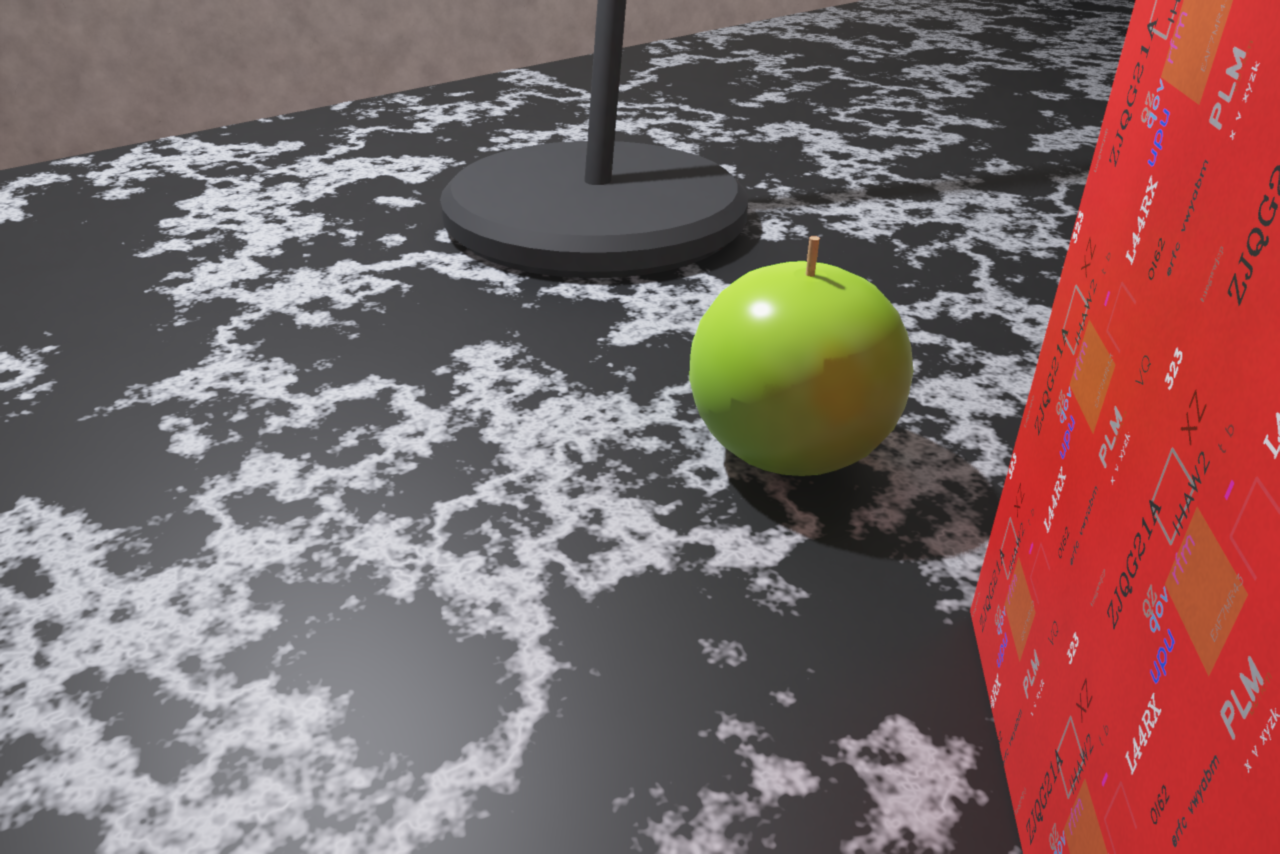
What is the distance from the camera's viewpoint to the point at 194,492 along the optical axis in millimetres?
261

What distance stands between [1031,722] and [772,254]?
26.5cm

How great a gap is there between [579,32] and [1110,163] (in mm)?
2411

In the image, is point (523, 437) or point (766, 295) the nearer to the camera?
point (766, 295)

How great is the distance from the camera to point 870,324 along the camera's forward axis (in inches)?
9.53

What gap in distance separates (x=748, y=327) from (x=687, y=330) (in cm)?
10.4

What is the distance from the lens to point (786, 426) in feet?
0.79

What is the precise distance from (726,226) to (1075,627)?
27.0cm

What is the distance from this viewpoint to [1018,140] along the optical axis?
0.55 metres

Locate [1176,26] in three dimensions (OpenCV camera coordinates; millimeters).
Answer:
(77, -57, 137)

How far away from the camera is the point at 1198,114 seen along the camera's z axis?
0.419ft

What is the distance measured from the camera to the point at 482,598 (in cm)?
22.8

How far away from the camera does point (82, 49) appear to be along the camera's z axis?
2052 millimetres

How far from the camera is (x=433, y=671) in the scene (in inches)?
8.21

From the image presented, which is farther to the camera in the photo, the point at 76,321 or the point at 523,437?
the point at 76,321

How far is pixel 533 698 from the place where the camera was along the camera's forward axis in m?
0.20

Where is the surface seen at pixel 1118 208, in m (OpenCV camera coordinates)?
(0.077, -0.035, 0.154)

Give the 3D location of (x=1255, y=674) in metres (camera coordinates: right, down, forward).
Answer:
(0.066, 0.026, 0.103)

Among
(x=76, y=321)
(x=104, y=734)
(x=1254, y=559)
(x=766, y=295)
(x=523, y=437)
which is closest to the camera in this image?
(x=1254, y=559)

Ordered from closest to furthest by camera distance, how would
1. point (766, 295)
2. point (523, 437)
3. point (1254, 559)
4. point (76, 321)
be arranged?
1. point (1254, 559)
2. point (766, 295)
3. point (523, 437)
4. point (76, 321)

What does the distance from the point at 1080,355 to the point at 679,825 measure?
11.1cm

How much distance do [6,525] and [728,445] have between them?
18.9cm

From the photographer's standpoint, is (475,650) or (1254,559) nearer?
(1254,559)
